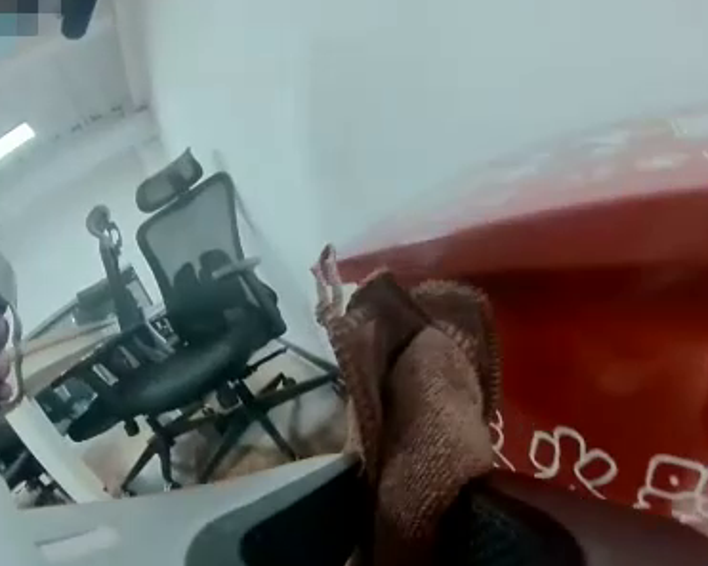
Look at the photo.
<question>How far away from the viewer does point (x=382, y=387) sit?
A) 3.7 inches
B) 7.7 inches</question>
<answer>A</answer>
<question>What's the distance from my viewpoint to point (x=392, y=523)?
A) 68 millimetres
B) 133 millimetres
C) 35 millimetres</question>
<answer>A</answer>
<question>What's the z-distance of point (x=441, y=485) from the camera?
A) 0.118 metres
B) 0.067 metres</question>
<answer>B</answer>
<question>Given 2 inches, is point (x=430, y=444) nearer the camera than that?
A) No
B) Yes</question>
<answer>A</answer>
